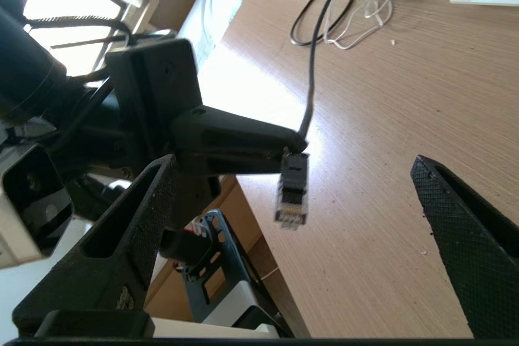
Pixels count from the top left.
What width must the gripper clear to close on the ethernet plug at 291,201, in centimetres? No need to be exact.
Looks like 1 centimetre.
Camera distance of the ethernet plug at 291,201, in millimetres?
Maybe 122 millimetres.
